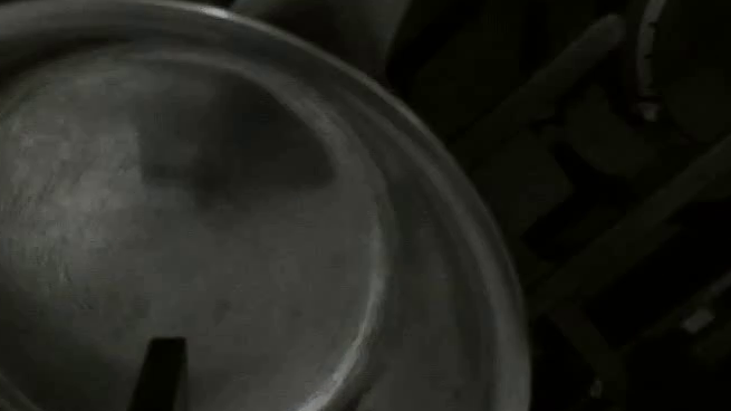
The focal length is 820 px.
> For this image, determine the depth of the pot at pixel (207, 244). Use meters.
0.222
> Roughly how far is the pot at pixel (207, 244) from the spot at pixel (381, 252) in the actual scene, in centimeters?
4.8
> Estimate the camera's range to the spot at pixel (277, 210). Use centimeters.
22.1
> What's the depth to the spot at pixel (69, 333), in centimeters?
22.2
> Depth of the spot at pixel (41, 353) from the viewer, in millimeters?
221
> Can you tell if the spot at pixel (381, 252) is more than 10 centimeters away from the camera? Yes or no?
Yes.
